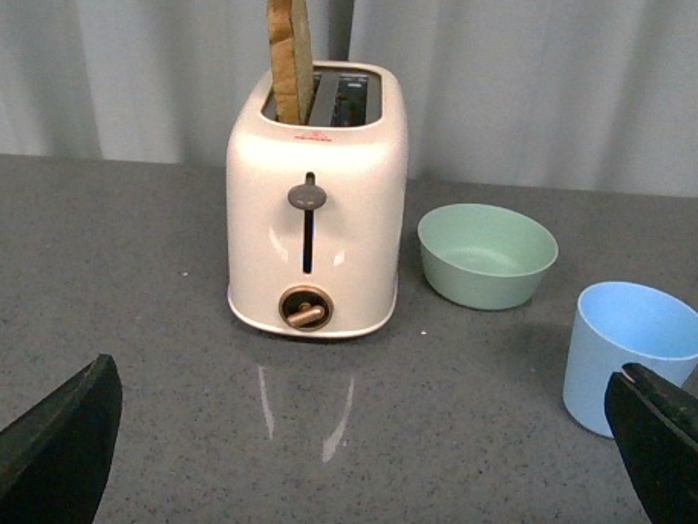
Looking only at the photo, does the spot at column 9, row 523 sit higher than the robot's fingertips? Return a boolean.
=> false
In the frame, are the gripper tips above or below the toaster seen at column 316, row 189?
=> below
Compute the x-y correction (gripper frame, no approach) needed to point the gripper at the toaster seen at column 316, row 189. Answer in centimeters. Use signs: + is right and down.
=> (-0.1, 8.7)
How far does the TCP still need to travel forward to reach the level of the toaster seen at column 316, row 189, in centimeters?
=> 27.3
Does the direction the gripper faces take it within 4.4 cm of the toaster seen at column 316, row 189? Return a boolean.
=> false
